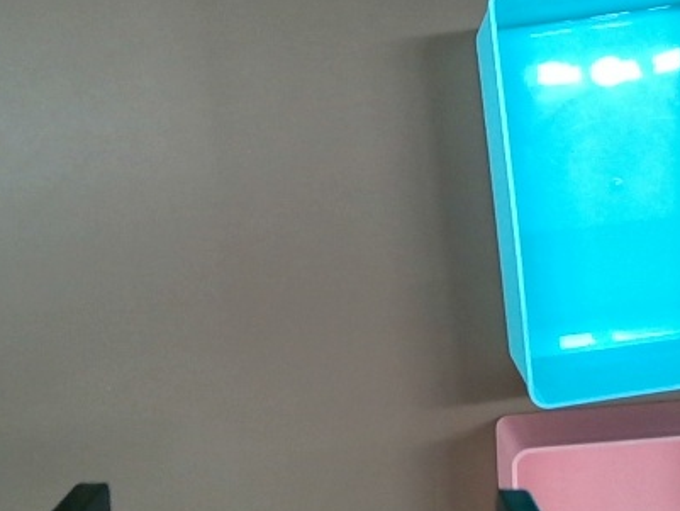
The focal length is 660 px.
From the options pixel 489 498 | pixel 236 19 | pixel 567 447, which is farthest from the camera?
pixel 489 498

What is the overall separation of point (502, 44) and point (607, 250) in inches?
8.16

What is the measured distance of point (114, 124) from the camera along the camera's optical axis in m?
0.583

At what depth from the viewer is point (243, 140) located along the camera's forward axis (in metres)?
0.583

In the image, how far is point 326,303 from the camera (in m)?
0.597

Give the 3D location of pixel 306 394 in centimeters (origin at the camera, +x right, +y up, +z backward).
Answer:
(-3.1, -12.9, -60.7)

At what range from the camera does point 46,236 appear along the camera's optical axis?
1.949 ft

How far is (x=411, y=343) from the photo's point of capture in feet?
1.970

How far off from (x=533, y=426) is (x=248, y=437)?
25.9 cm

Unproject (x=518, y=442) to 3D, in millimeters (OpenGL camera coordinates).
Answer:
(147, -154, -537)

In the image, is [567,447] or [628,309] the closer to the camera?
[567,447]

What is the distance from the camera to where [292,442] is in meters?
0.611

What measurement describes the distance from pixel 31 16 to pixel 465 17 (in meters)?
0.378

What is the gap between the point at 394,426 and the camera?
609mm

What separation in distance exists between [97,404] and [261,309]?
7.03 inches

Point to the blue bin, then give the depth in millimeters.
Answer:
(509, 192), 505 millimeters

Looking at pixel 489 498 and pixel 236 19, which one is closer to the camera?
pixel 236 19

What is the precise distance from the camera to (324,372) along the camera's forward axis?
604mm
